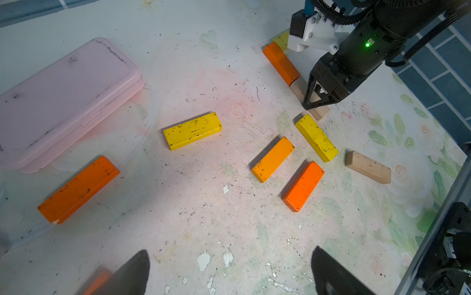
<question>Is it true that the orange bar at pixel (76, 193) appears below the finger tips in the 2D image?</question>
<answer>No.</answer>
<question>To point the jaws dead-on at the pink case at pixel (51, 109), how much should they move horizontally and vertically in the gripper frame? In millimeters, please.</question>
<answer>Aligning the claw with the pink case at pixel (51, 109) in gripper coordinates takes 230 mm left and 44 mm up.</answer>
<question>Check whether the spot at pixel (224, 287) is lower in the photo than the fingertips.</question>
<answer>Yes.</answer>
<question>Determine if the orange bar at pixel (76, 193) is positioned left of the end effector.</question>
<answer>Yes.</answer>
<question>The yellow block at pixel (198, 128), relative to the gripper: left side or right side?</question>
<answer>Left!</answer>
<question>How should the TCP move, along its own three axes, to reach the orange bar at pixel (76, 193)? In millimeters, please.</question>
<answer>Go 196 mm left, 45 mm down and 106 mm forward.</answer>
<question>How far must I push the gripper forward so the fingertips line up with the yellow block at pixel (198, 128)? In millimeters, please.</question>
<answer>191 mm from the fingertips.</answer>
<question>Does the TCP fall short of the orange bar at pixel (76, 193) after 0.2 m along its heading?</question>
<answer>No.</answer>
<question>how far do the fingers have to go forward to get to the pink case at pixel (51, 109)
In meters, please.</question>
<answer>0.153 m from the fingertips.</answer>
